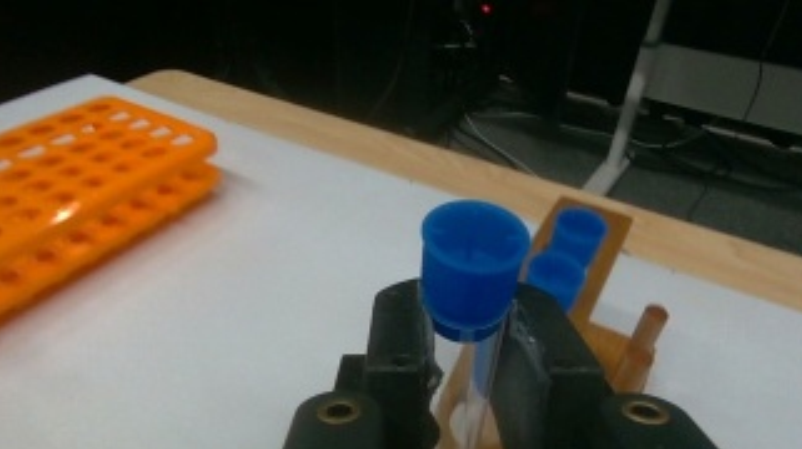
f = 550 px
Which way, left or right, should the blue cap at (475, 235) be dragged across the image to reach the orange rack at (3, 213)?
left

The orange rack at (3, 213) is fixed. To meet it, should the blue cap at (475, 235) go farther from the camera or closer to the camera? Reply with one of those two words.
farther

